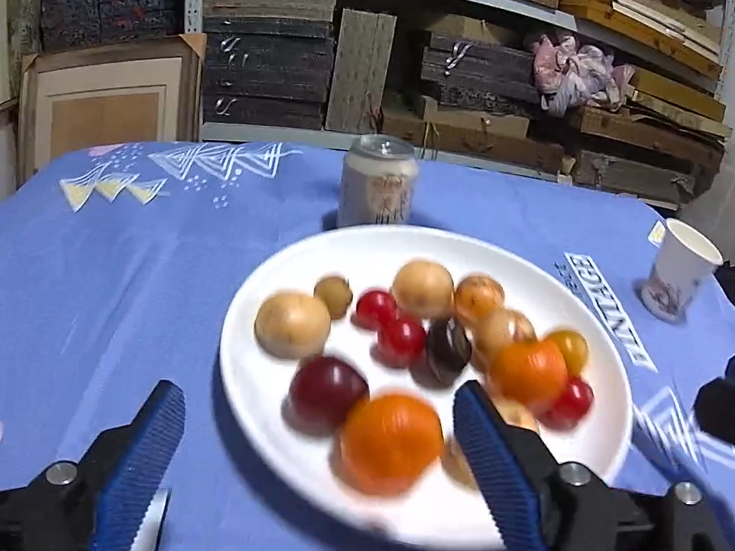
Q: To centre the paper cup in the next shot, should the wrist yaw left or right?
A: right
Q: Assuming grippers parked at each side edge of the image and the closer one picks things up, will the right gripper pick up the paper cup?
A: yes
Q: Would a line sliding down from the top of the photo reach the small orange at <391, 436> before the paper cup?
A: no
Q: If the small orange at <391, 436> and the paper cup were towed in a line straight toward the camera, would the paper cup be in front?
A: no
